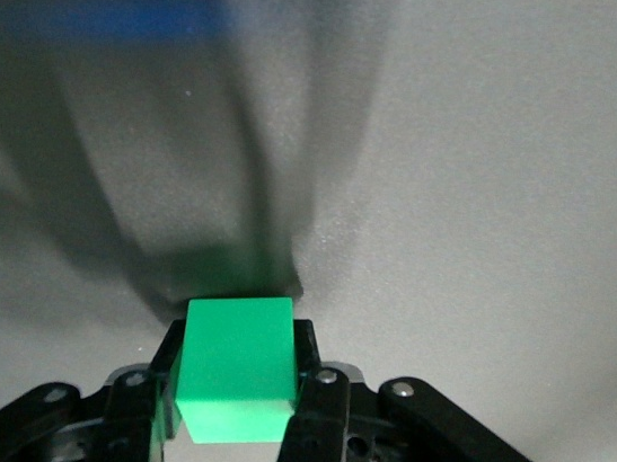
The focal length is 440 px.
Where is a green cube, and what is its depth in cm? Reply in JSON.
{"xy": [238, 369], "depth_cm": 13.1}
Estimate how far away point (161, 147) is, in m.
0.10
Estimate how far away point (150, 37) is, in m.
0.09
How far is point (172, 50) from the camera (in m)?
0.09
